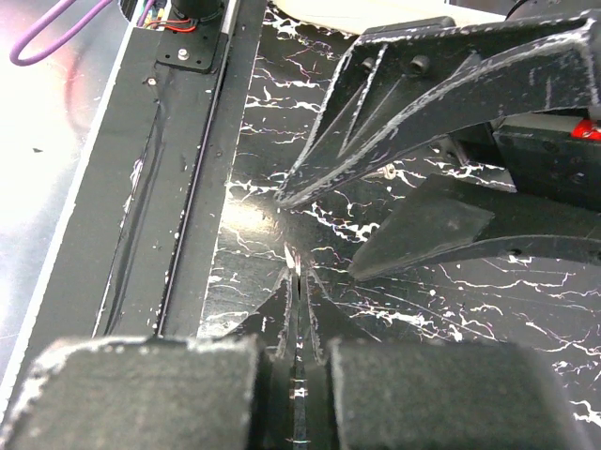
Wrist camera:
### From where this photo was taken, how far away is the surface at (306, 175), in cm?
Roughly 15.8cm

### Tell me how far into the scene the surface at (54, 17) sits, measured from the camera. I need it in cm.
Roughly 45.6cm

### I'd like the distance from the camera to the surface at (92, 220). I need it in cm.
Roughly 40.5cm

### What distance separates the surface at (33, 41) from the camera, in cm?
Roughly 45.9cm

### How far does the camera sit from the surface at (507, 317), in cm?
Roughly 43.3cm

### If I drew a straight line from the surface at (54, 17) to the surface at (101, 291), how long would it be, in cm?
Roughly 35.3cm

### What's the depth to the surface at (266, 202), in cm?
Roughly 43.9cm

